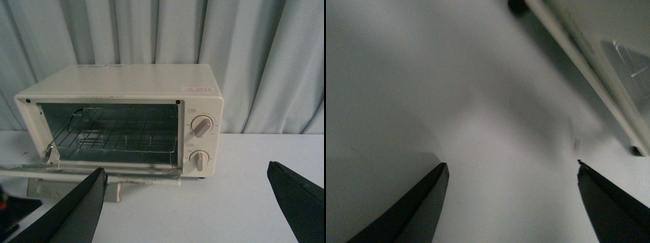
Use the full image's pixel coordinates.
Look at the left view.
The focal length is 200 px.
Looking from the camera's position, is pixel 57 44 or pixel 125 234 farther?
pixel 57 44

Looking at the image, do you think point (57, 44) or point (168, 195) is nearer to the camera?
point (168, 195)

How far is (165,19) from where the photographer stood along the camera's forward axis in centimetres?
42.9

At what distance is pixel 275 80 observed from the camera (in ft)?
1.589

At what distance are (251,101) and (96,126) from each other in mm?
426

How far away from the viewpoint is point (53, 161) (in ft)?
1.389

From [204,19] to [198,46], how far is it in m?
0.059

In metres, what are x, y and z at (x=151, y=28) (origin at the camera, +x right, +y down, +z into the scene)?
(-0.025, -0.214, 0.447)

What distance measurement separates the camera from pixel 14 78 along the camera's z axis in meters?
0.530

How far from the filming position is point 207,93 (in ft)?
1.069

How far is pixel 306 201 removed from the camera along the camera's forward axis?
0.249ft

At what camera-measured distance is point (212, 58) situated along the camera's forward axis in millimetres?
474

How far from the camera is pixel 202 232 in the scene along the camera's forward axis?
1.126ft

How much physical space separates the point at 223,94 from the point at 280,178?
18.11 inches

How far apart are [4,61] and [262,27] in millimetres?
627

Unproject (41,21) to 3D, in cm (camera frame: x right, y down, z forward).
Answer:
(-27.2, -23.0, 44.7)

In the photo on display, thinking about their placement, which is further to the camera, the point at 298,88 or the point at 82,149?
the point at 298,88
